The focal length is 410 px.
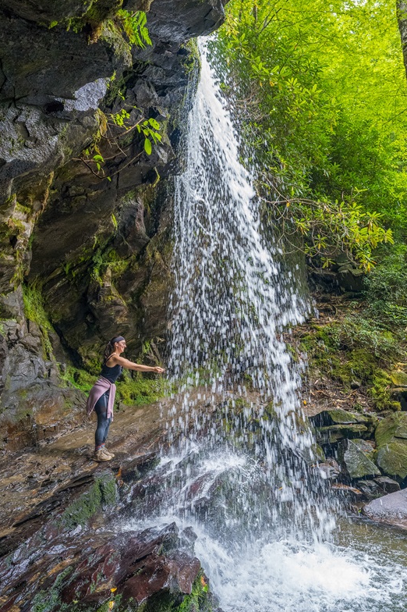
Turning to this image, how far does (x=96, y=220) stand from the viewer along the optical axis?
23.2ft

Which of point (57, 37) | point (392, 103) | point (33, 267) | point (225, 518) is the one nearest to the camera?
point (57, 37)

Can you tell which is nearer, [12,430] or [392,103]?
[12,430]

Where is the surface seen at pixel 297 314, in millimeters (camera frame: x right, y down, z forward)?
(2348, 188, 10333)

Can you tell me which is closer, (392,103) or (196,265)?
(196,265)

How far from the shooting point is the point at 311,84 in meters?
9.66

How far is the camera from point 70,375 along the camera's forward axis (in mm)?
7828

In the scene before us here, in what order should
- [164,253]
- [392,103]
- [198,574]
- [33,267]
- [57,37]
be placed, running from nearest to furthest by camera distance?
[57,37] → [198,574] → [33,267] → [164,253] → [392,103]

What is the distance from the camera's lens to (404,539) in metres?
5.46

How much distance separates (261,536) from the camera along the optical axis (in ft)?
18.1

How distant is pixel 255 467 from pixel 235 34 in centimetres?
809

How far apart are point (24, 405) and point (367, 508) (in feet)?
17.6

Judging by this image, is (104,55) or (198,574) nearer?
(104,55)

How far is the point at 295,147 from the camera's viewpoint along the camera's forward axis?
10.0m

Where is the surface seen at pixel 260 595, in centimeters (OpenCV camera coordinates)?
(59, 297, 443)

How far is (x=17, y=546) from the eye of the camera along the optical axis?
156 inches

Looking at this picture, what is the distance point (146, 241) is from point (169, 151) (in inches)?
74.3

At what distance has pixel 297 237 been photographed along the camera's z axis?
11.0 m

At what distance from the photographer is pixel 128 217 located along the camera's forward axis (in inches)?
317

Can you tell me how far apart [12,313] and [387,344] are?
295 inches

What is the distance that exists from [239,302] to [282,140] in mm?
4123

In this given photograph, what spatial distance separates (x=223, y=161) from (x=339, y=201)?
379cm

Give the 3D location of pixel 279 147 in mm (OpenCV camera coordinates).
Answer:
(1846, -3864, 9777)
